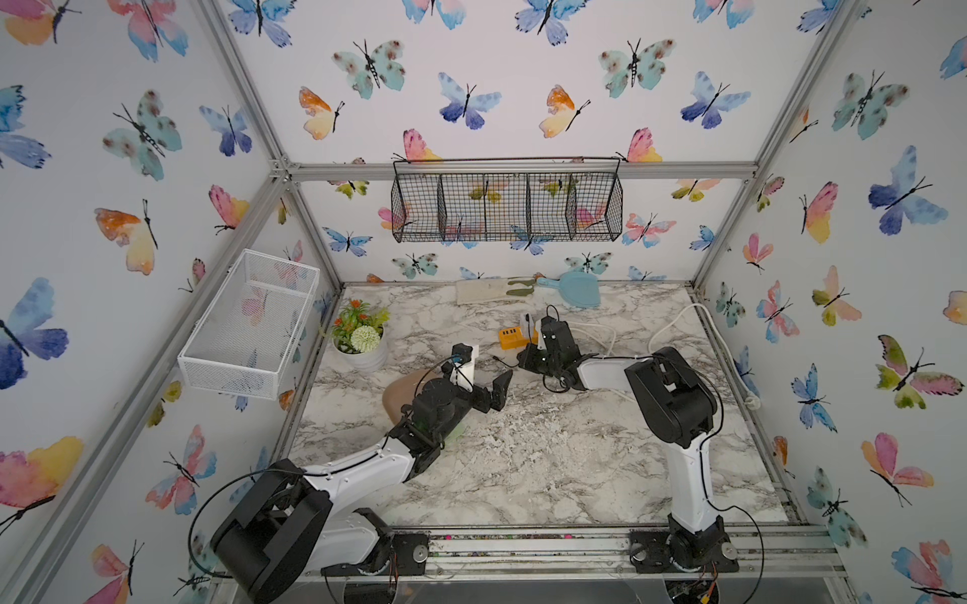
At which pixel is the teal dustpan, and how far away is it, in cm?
(580, 289), 122.0 cm
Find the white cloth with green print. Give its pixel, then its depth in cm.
(473, 291), 120.4 cm
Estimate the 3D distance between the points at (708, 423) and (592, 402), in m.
0.403
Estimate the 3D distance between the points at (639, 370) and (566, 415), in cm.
39.5
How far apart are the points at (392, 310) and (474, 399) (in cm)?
56.0
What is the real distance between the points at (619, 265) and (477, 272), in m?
0.458
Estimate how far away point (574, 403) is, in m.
0.966
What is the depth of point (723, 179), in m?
0.994
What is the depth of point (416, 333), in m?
1.110
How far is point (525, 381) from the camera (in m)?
1.011
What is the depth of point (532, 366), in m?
0.933
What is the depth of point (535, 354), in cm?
93.3
